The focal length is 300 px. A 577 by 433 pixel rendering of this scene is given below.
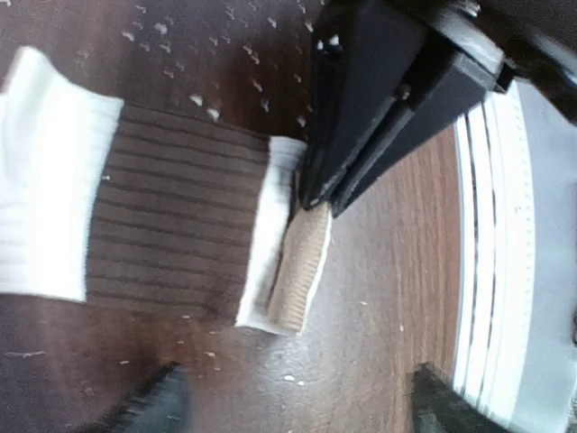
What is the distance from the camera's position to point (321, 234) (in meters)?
0.114

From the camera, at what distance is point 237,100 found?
0.401 feet

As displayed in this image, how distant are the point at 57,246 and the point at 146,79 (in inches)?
2.97

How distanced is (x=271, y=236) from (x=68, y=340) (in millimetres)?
96

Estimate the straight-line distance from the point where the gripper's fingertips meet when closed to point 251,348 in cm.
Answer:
3.5

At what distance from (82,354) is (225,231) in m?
0.079

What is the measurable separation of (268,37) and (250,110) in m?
0.043

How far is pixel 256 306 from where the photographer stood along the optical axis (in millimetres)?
122

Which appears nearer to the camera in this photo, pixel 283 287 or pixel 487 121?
pixel 283 287

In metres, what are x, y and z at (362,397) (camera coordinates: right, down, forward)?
(0.036, 0.094, 0.146)

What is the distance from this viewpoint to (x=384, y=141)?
0.093m

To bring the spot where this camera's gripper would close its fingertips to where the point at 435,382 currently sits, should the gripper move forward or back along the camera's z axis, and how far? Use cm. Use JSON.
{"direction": "back", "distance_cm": 1.8}

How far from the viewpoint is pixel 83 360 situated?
0.301 feet

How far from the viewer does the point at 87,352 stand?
9.3cm

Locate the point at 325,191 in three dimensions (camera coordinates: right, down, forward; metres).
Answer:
(0.010, -0.012, 0.108)

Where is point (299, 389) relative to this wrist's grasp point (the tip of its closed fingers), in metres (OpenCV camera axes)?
(0.000, 0.025, 0.037)

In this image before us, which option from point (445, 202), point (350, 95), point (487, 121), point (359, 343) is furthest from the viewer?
point (487, 121)

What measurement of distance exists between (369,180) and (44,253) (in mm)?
125

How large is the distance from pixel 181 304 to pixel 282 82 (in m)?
0.107

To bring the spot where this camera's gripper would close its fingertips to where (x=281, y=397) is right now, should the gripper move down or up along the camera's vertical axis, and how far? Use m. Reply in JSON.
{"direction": "down", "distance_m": 0.027}

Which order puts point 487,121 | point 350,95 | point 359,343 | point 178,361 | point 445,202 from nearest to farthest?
point 350,95, point 178,361, point 359,343, point 445,202, point 487,121

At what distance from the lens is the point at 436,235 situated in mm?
171

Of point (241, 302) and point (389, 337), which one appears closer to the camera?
point (241, 302)

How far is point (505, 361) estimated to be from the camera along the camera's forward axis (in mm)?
210

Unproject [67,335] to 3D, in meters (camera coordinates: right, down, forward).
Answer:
(-0.089, 0.043, 0.090)

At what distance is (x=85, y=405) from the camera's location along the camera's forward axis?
0.294 ft
